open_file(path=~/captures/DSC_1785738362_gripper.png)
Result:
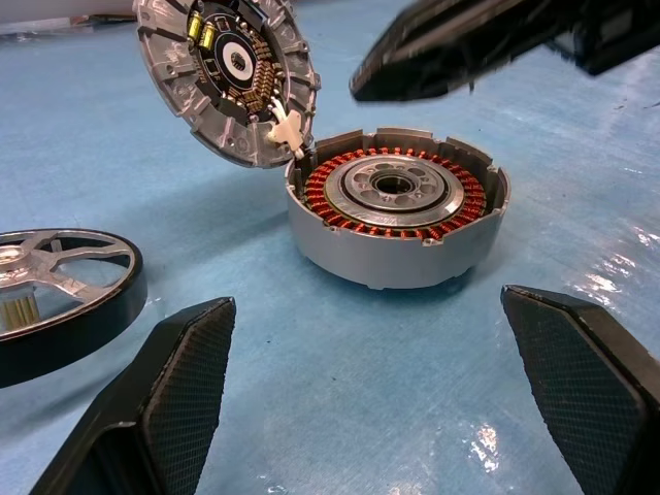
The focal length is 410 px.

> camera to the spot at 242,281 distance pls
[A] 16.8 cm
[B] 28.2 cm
[A] 16.8 cm
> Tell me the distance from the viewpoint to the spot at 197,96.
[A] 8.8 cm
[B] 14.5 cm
[B] 14.5 cm
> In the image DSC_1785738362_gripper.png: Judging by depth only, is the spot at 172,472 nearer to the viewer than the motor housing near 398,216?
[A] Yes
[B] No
[A] Yes
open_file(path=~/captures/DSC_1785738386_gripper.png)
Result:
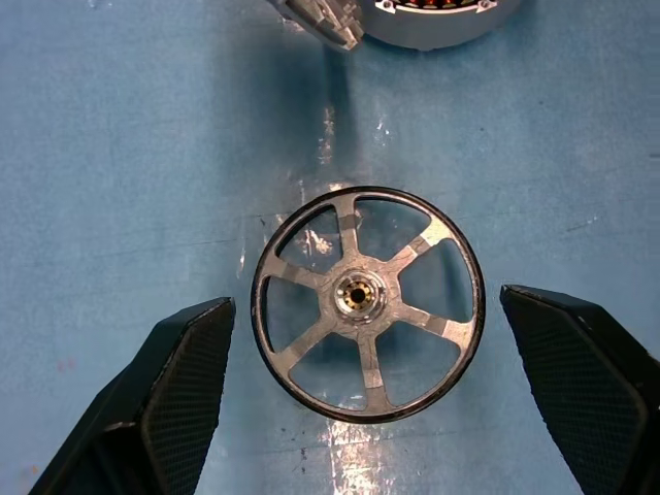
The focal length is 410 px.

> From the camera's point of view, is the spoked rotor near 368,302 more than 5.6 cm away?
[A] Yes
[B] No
[A] Yes
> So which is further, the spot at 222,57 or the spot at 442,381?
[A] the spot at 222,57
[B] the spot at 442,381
[A] the spot at 222,57
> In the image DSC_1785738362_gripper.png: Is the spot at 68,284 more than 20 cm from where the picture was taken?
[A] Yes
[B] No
[B] No
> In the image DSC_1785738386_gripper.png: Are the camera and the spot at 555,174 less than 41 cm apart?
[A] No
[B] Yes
[B] Yes
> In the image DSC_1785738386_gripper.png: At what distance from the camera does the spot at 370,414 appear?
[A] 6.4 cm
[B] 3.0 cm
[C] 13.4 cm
[C] 13.4 cm
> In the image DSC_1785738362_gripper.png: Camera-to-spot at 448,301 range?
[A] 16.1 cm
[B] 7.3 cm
[A] 16.1 cm
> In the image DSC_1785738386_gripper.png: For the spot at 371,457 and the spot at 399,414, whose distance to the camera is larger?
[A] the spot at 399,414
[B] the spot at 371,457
[B] the spot at 371,457
